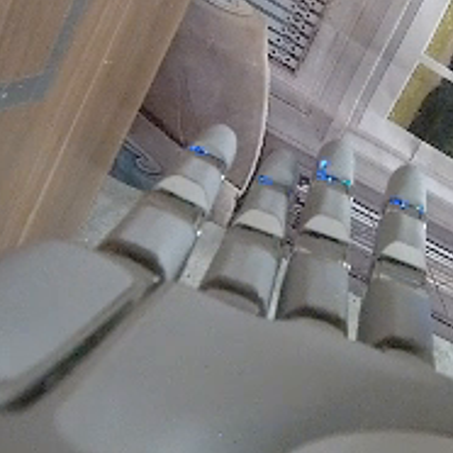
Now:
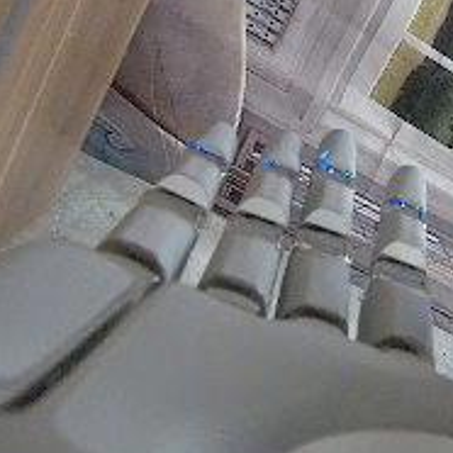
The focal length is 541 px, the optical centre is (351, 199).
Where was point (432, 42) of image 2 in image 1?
[449, 64]
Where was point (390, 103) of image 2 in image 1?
[408, 124]
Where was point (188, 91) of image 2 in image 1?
[212, 115]
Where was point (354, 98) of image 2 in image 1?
[373, 120]
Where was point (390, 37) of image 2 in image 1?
[408, 60]
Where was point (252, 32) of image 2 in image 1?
[273, 58]
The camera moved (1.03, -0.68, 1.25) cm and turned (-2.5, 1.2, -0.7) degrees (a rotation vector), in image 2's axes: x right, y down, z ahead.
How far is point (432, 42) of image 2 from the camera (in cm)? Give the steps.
Match in image 1: (449, 64)
Lens distortion: small, but non-square pixels can throw off triangulation
Depth ≈ 62.1 cm
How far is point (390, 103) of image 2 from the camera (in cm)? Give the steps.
Match in image 1: (408, 124)
Lens distortion: small, but non-square pixels can throw off triangulation
Depth ≈ 64.6 cm
